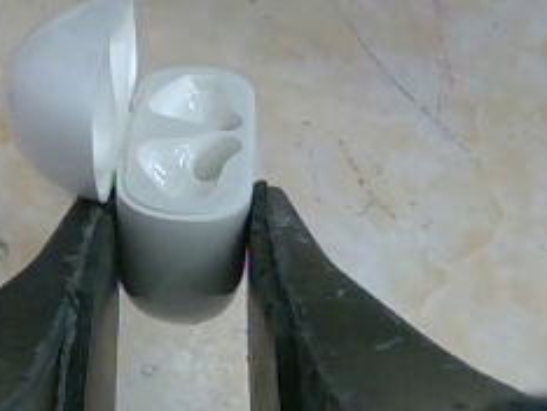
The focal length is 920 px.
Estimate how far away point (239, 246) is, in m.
0.132
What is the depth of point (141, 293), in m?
0.135
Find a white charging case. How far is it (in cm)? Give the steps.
Position in the image: (162, 150)
Edge pixels: (58, 17), (242, 259)
Size in the image = sqrt((242 - 58)^2 + (259 - 17)^2) = 304 px
Actual size: about 4.6 cm
Distance from the camera = focal length * actual size / size in the image = 920 * 4.6 / 304 = 13.9 cm
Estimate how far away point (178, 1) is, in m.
0.331
